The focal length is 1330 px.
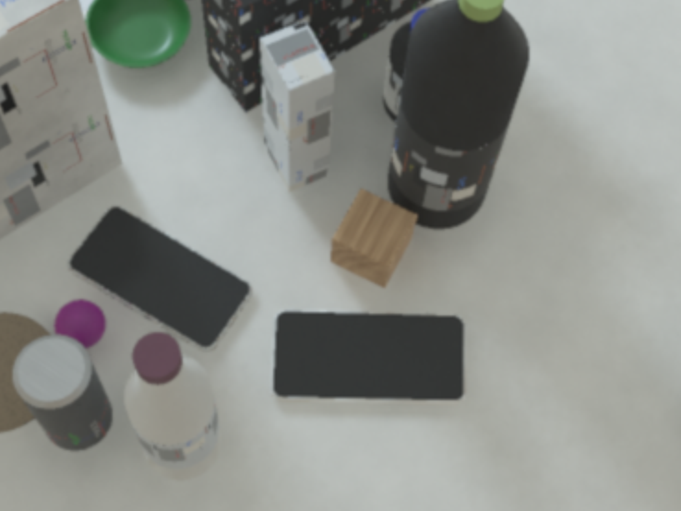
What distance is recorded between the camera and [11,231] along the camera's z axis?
3.709ft

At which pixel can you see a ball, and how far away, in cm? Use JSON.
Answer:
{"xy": [80, 321], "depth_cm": 106.5}

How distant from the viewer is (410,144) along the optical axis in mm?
1030

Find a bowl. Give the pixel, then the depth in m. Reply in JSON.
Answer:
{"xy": [137, 23], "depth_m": 1.205}

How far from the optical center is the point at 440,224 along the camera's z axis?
1.135 metres

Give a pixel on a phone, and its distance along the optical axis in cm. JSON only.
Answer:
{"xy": [161, 277], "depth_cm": 111.3}

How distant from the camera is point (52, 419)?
0.974 metres

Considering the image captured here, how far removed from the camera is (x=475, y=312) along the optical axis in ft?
3.672

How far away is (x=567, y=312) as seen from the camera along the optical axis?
1122 mm
